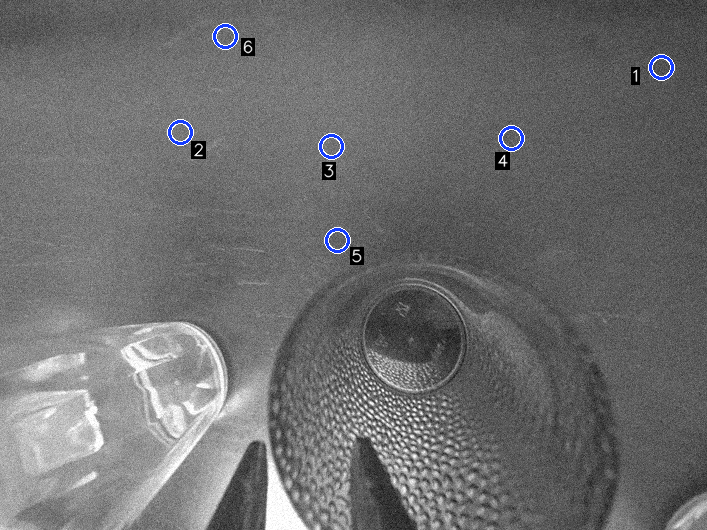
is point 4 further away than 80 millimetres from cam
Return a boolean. True
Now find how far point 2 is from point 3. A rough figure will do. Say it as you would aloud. Eighty-eight millimetres.
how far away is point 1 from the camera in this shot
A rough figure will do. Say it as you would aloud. One hundred seventy-three millimetres.
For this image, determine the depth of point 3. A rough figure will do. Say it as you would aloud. One hundred eighty-six millimetres.
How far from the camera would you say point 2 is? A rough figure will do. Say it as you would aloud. One hundred ninety-five millimetres.
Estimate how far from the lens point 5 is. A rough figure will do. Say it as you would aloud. One hundred eighty-six millimetres.
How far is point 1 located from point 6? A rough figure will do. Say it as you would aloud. Two hundred three millimetres.
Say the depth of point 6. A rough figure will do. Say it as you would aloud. One hundred ninety-two millimetres.
